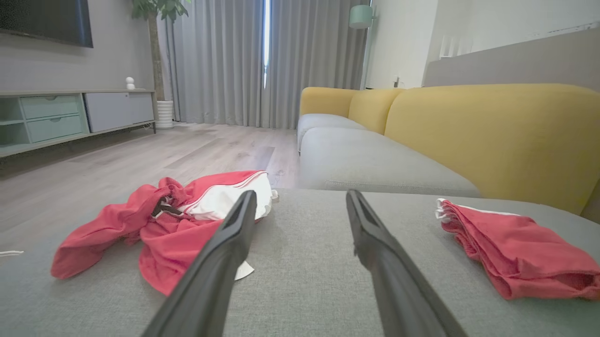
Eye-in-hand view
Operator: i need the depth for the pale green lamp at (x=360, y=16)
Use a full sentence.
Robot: From the look of it, the pale green lamp at (x=360, y=16) is 9 feet from the camera.
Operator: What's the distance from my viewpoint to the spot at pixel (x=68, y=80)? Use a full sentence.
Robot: Looking through the camera, the spot at pixel (x=68, y=80) is about 6 feet away.
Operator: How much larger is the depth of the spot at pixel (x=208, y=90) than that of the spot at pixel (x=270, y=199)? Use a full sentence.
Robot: Compared with the spot at pixel (x=270, y=199), the spot at pixel (x=208, y=90) is farther from the lens by 11 feet.
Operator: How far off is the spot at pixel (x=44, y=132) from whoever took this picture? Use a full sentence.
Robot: From the viewpoint of this photo, the spot at pixel (x=44, y=132) is 5 feet away.
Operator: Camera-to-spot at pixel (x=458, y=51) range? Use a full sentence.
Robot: The photo places the spot at pixel (x=458, y=51) at a depth of 5 feet.
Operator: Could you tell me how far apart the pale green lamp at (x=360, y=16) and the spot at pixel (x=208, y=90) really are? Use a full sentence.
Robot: The direct distance between the pale green lamp at (x=360, y=16) and the spot at pixel (x=208, y=90) works out to 8 feet.
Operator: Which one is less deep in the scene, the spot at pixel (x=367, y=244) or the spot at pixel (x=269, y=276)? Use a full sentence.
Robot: Comparing the spot at pixel (x=367, y=244) with the spot at pixel (x=269, y=276), the nearer to the camera is the spot at pixel (x=367, y=244).
